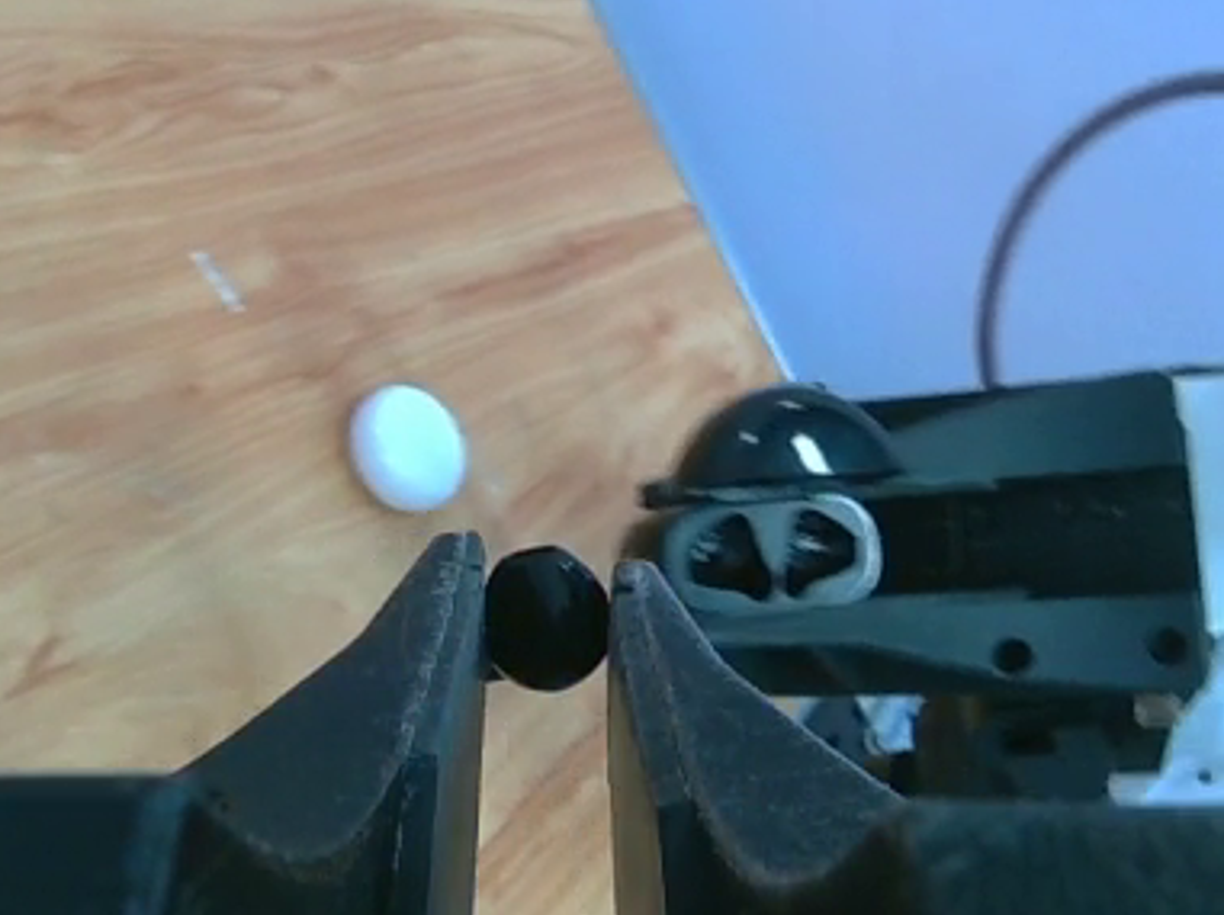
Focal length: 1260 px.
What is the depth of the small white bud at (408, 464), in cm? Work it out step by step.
Actual size ≈ 4.8 cm
Edge pixels: (408, 386), (408, 512)
Size in pixels = 512 − 386 = 126 px
Depth = focal length × actual size / size in pixels = 1260 × 4.8 / 126 = 48.0 cm
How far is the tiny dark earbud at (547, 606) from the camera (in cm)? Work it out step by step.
Actual size ≈ 1.7 cm
Edge pixels: (542, 691), (551, 547)
Size in pixels = √((551 − 542)² + (691 − 547)²) = 144 px
Depth = focal length × actual size / size in pixels = 1260 × 1.7 / 144 = 14.9 cm
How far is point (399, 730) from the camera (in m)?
0.089
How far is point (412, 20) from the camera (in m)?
0.611
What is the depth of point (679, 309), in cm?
70.6
